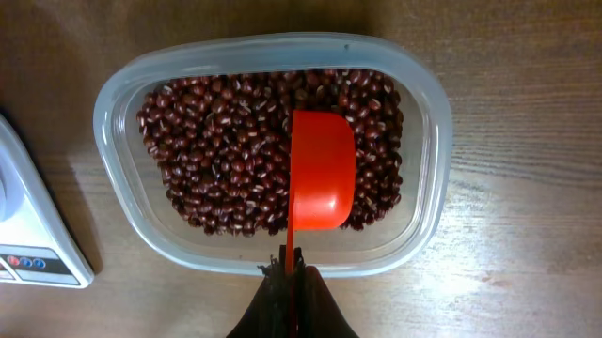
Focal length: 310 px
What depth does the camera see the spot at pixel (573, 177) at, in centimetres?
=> 19.7 cm, roughly.
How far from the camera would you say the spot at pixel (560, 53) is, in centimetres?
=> It's roughly 16.6 cm from the lens.
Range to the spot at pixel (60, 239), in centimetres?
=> Around 26.5 cm.
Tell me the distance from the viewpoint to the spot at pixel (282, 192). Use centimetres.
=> I'd estimate 16.5 cm.
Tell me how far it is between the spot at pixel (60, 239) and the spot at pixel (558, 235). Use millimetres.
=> Approximately 399 mm.
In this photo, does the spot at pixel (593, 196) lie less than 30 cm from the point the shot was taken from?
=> yes
